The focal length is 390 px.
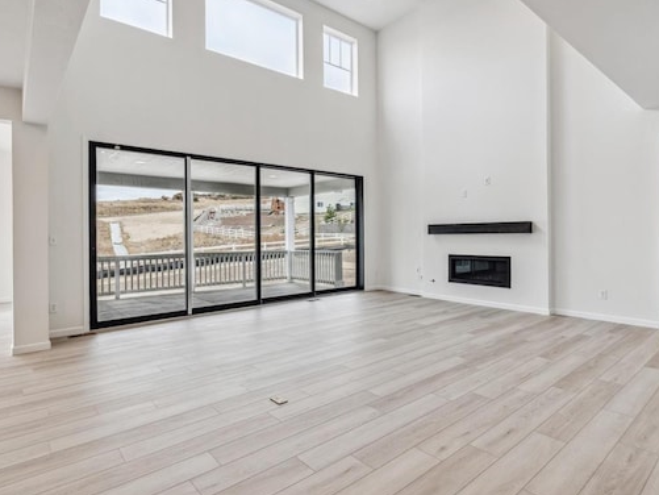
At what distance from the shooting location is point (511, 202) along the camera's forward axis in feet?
18.4

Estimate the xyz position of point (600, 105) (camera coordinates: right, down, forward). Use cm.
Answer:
(353, -184, 479)

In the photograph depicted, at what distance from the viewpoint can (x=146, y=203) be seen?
546 centimetres

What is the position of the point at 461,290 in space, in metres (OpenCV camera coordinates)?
(2.21, 0.71, 6.32)

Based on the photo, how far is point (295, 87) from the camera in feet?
21.6

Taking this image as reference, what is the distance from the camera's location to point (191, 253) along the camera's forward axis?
555 cm

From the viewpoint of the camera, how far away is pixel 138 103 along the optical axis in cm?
509

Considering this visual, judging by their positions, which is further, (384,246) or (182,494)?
(384,246)

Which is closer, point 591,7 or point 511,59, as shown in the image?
point 591,7

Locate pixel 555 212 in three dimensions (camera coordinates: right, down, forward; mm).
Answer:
(3200, -492, 5257)

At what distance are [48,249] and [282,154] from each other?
345 centimetres

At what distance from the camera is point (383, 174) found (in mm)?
7722

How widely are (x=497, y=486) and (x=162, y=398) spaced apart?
2.23 metres

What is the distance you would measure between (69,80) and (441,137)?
5.26 meters

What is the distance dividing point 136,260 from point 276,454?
4.97 meters

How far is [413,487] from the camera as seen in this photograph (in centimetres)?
174

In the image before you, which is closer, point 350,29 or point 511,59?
point 511,59

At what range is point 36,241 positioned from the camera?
160 inches

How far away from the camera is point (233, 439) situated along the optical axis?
2231 millimetres

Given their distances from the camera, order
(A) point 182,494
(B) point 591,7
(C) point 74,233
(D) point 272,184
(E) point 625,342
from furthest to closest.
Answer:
(D) point 272,184 > (C) point 74,233 > (E) point 625,342 > (B) point 591,7 > (A) point 182,494

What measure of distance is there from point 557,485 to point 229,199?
548 centimetres

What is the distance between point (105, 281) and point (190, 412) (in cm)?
364

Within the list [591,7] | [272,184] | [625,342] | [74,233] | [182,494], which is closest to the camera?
[182,494]
